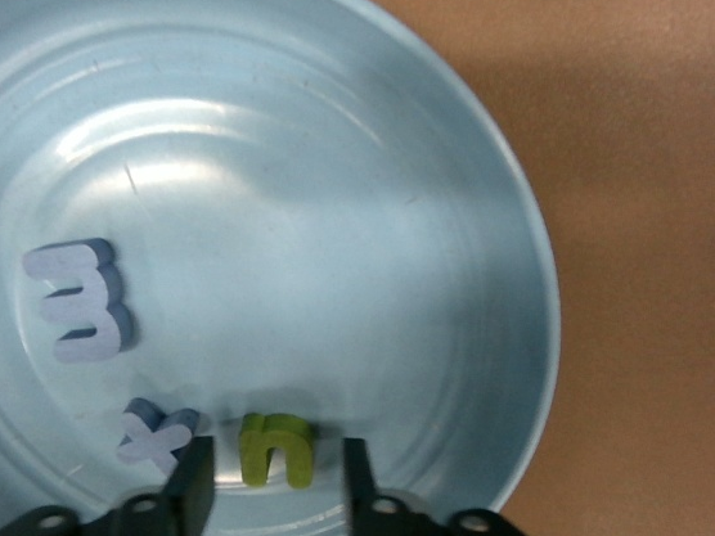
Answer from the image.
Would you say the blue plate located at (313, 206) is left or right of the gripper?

Right

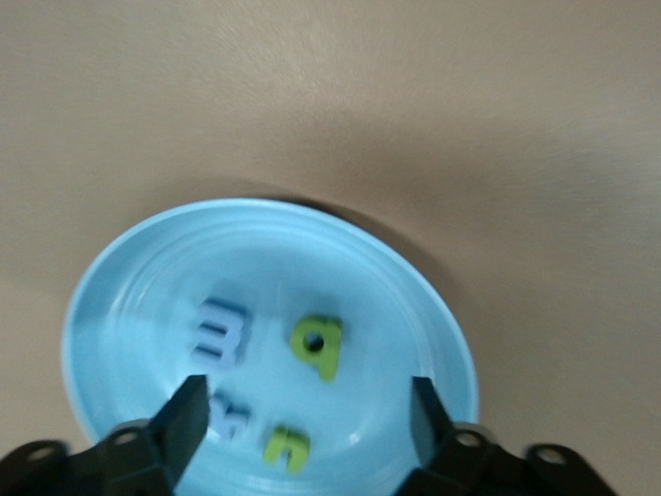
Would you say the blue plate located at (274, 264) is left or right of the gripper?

Left

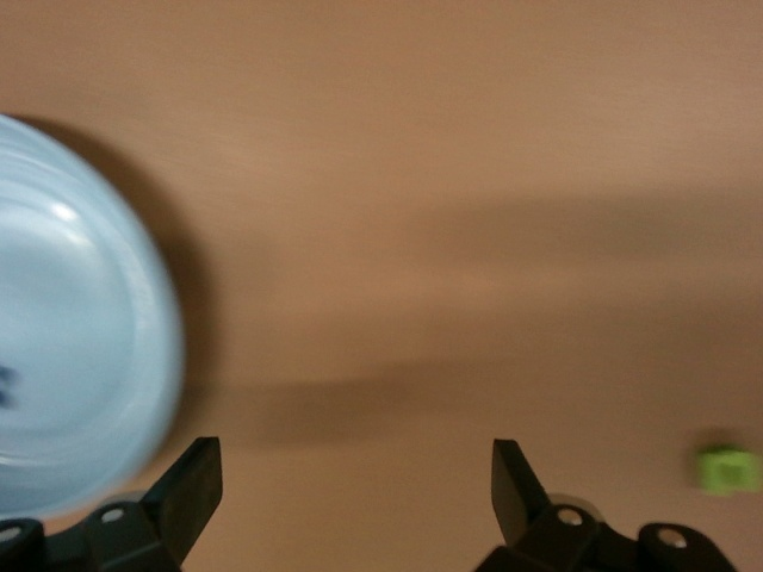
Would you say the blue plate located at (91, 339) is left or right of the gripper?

Left

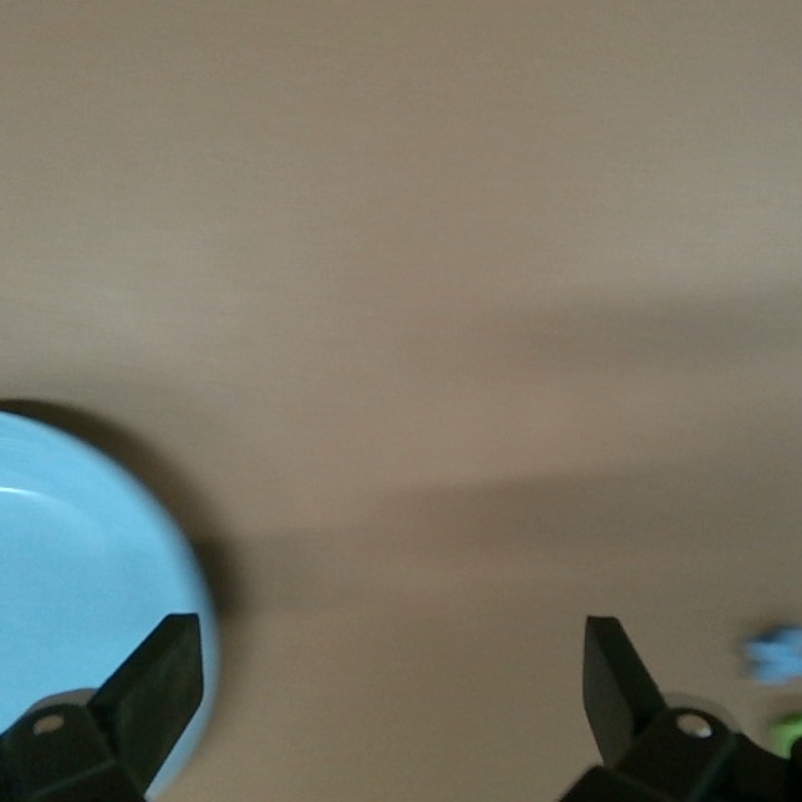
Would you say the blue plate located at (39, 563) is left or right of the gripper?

Left

